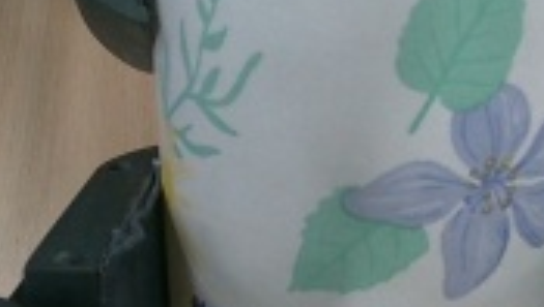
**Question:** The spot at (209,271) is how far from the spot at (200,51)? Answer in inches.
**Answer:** 1.0in.

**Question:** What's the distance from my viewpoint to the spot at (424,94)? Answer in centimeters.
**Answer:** 6.4cm.

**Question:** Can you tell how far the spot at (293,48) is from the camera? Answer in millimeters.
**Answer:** 65mm.

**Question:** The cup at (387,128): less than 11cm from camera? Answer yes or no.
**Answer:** Yes.

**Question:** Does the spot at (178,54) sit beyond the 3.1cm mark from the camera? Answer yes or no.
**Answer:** Yes.

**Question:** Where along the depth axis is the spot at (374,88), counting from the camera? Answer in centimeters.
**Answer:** 6.4cm.

